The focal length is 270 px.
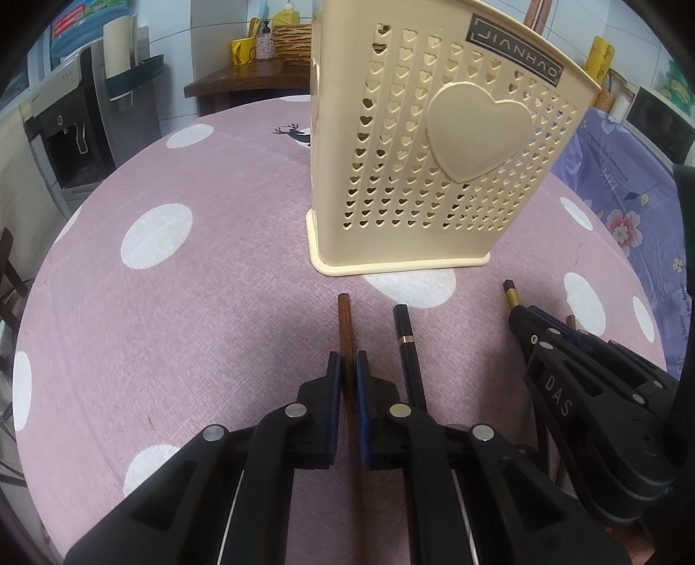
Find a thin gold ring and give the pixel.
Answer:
(405,338)

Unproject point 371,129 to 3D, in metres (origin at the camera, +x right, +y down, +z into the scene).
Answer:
(0.008, -0.060, 0.085)

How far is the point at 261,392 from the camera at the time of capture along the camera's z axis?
0.382 ft

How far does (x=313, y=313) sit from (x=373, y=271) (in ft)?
0.147

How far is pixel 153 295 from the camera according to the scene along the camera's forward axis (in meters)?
0.136

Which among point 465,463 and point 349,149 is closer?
point 465,463

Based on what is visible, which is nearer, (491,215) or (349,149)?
(349,149)

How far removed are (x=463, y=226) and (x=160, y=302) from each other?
7.37 inches

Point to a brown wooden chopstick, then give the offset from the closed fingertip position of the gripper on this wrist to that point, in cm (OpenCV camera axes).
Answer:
(345, 322), offset (-0.1, -1.9, 0.8)

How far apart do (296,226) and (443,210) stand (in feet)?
0.325

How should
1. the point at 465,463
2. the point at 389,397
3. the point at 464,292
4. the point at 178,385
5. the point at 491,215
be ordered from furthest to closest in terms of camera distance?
the point at 464,292 → the point at 491,215 → the point at 178,385 → the point at 389,397 → the point at 465,463

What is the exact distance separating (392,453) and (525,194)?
0.150m

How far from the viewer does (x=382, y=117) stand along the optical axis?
0.265 feet

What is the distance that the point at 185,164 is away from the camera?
0.716 ft

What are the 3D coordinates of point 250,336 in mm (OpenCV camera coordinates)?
(-51, 23, 131)

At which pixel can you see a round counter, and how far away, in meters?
(182, 304), 0.135 meters

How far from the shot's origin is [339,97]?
72 millimetres

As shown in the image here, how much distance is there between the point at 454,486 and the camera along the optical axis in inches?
1.79

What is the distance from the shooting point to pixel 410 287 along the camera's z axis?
16.0cm

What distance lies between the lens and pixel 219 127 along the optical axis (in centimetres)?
27.3

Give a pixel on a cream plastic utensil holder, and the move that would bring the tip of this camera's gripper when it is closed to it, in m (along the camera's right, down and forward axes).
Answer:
(434, 144), offset (0.035, -0.094, -0.039)
